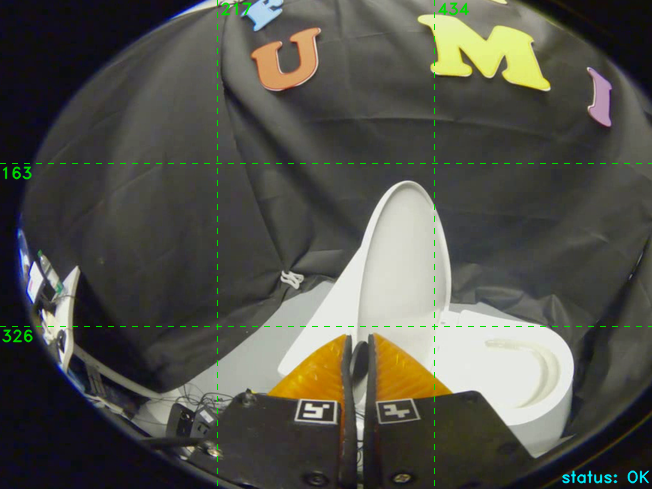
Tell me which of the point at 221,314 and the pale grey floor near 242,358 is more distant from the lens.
That would be the point at 221,314.
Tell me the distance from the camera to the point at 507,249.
Estimated at 35.0 cm.
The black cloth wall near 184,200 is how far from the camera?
Maybe 37.1 cm.
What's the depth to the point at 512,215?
31.4 cm from the camera.
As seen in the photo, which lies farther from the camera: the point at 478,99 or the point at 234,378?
That would be the point at 234,378.
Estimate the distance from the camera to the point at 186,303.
Looks like 38.5 cm.
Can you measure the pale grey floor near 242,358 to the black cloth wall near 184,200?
Around 34.3 cm, point to point.
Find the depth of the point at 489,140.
Roughly 26.5 cm.
